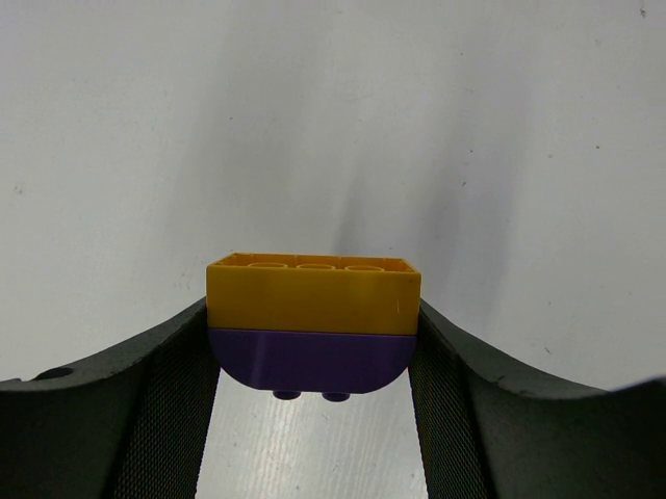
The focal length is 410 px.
Looking at this picture, how long is the purple lego?
A. 5.6 centimetres B. 21.8 centimetres C. 8.8 centimetres D. 13.9 centimetres
-> A
how far apart the purple lego seen at x=285, y=363 and the lego block seen at x=359, y=295
A. 6.6 centimetres B. 0.6 centimetres C. 1.4 centimetres D. 3.1 centimetres
-> D
